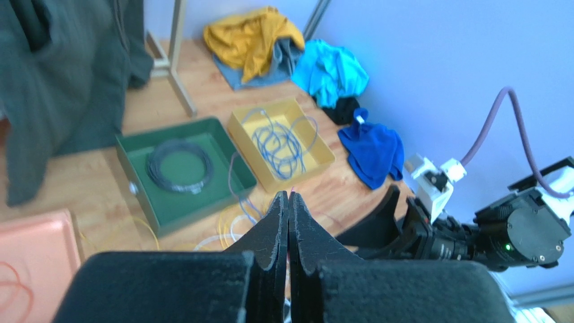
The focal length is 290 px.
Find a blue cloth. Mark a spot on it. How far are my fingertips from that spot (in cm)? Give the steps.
Where the fingertips would meet: at (289, 201), depth ≈ 14.9 cm
Blue cloth: at (371, 141), depth ≈ 79.9 cm
Forward = object depth − fingertip depth = 79.9 − 14.9 = 65.0 cm
Right of the fingertips ≈ 22.1 cm
Down from the fingertips ≈ -8.0 cm
Total distance = √(forward² + right² + down²) = √(65.0² + 22.1² + (-8.0)²) = 69.1 cm
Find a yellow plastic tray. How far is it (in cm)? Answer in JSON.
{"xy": [284, 111], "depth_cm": 76.4}
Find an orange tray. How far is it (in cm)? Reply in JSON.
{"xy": [38, 247], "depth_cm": 41.9}
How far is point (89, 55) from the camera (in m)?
0.409
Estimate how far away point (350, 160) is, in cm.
78.6
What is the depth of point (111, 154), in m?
0.539
